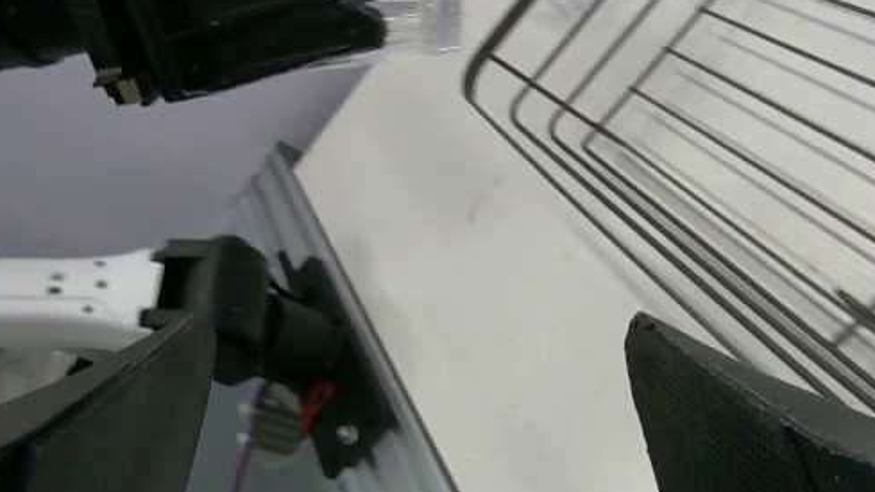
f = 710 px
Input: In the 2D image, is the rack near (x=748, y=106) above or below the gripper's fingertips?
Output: above
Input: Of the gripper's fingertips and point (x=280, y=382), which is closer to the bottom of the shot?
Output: point (x=280, y=382)
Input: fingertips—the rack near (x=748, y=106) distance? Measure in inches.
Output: 12.2 inches
